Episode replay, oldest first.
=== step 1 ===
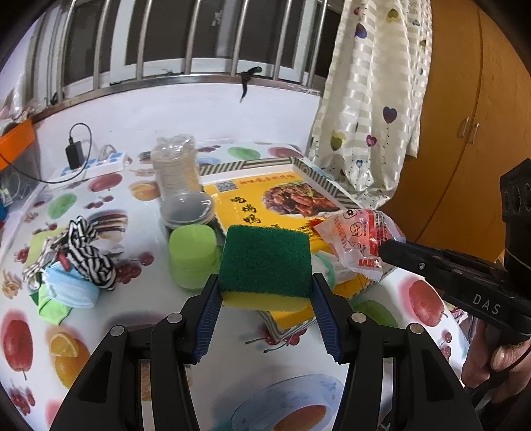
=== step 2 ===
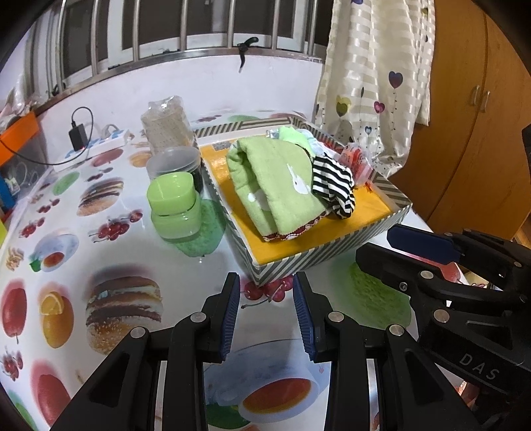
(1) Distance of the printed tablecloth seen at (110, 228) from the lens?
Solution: Close to 21.0 centimetres.
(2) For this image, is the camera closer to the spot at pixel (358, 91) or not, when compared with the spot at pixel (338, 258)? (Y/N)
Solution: N
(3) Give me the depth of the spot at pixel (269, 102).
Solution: About 59.4 centimetres from the camera.
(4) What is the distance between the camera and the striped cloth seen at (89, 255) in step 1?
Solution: It's roughly 16.6 centimetres from the lens.
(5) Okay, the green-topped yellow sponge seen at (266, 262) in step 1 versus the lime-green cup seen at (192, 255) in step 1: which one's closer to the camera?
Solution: The green-topped yellow sponge, by the look of it.
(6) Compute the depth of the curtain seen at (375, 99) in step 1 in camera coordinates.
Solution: 57.8 centimetres.
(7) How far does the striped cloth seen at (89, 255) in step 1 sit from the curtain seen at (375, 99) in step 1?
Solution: Close to 89.5 centimetres.
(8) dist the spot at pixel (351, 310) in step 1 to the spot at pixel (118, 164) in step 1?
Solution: ~53.7 centimetres
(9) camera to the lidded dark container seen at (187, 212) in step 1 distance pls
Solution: Maybe 22.6 centimetres.
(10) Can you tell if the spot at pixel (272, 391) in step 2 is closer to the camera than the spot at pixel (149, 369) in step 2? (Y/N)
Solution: N
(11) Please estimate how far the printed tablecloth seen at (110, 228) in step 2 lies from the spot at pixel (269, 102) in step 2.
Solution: The distance is about 60.6 centimetres.
